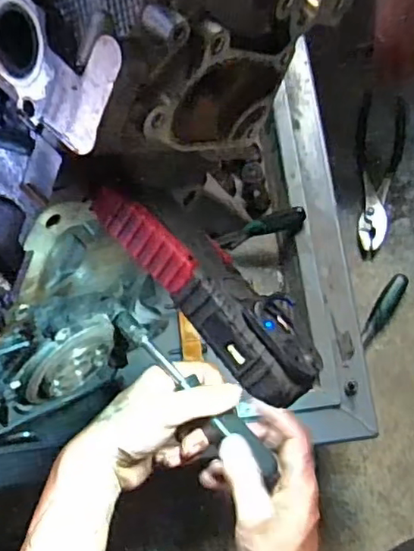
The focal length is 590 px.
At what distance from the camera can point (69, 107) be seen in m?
0.303

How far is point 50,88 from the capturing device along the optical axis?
307 mm

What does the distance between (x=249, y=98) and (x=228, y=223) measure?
0.307m

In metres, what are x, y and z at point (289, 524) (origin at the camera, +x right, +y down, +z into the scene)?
(0.054, 0.164, 0.368)

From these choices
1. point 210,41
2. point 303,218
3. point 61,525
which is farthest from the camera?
point 303,218

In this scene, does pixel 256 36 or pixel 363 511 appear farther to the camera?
pixel 363 511

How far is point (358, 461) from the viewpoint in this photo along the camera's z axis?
71.2 centimetres

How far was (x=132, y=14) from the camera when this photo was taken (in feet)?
0.931

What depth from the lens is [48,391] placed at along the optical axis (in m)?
0.453

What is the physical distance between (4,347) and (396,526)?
53.0cm

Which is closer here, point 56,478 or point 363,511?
point 56,478

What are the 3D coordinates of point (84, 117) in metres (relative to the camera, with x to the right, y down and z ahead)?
(-0.057, -0.074, 0.298)

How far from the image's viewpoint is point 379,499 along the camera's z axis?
69.6 centimetres

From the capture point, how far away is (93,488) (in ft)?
1.334

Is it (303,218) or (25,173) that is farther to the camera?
(303,218)

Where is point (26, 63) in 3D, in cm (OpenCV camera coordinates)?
(-8.7, -10.2, 31.4)

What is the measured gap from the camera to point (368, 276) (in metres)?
0.784

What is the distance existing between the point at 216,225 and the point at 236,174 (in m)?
0.067

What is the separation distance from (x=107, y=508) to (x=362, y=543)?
16.18 inches

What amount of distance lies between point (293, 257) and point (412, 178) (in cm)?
30.7

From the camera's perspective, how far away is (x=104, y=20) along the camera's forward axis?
29.0 centimetres

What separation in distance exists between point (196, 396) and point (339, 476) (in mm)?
369

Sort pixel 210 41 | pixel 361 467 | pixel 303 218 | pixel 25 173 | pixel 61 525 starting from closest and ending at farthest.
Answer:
1. pixel 210 41
2. pixel 25 173
3. pixel 61 525
4. pixel 303 218
5. pixel 361 467
